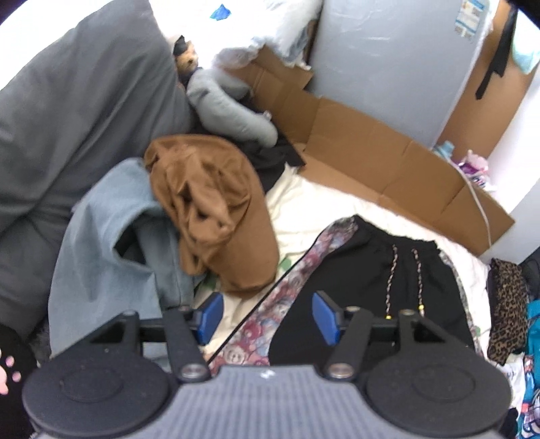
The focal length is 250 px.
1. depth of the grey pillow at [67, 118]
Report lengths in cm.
Depth: 29.4 cm.
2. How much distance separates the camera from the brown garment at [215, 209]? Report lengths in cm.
34.1 cm from the camera.
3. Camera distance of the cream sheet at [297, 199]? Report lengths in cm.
The camera is 62.4 cm from the cream sheet at [297, 199].
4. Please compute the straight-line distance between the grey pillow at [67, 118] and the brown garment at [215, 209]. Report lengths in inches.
Straight line: 12.8 in.
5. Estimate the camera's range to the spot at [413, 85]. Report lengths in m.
About 0.503 m.
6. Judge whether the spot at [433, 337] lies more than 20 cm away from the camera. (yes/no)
No
